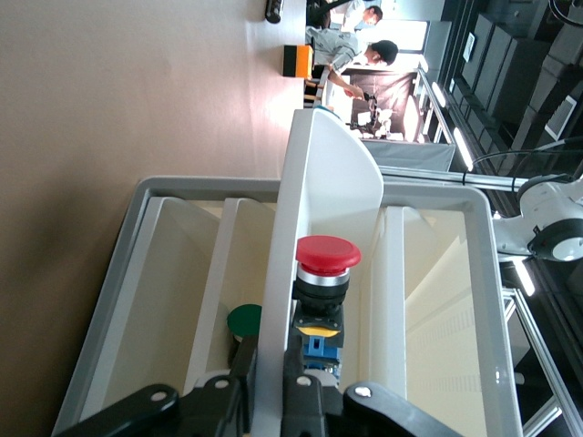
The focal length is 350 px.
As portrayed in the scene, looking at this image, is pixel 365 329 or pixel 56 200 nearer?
pixel 56 200

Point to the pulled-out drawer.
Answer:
[319, 228]

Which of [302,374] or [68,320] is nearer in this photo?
[302,374]

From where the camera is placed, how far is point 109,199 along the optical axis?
0.891 feet

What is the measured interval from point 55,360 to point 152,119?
208mm

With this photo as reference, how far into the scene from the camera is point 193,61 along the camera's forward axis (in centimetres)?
39.4

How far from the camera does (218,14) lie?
0.451m

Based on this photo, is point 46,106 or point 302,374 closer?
point 302,374

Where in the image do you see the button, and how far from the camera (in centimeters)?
[326, 259], 19.3 centimeters

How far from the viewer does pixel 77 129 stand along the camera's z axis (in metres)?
0.232

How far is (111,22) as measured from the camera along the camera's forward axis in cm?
25.4

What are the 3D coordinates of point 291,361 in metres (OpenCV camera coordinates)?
(-0.001, 0.053, 0.134)

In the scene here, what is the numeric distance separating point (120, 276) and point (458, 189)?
0.891 feet

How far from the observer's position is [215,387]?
11.6cm

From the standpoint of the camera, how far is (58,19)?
0.685 feet

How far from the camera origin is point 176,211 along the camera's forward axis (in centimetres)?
31.3

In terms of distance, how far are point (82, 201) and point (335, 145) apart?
17.8cm

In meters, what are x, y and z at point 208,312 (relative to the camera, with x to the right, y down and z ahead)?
(-0.063, 0.066, 0.257)

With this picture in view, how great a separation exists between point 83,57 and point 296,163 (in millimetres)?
168
